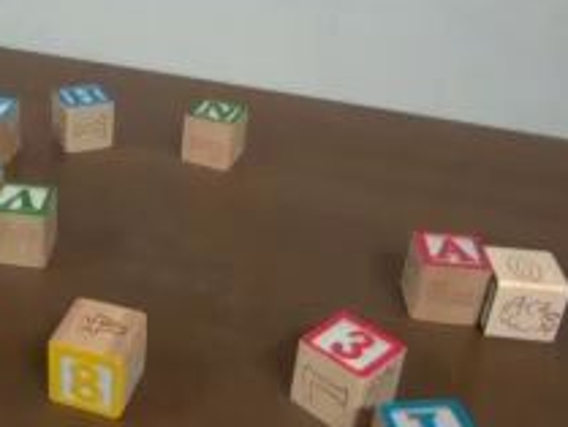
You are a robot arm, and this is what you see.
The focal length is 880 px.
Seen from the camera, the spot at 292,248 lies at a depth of 46.9 centimeters.
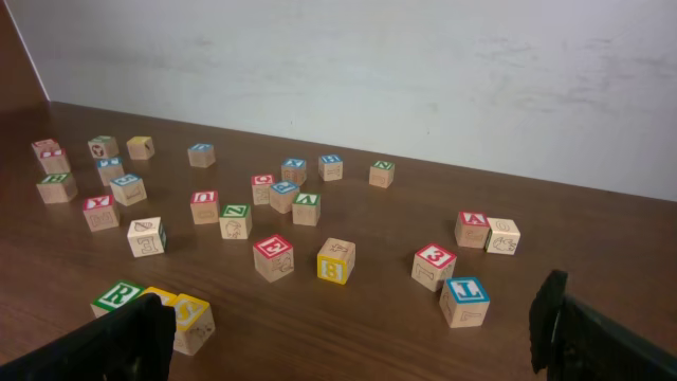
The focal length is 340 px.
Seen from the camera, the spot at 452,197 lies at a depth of 50.8 centimeters.
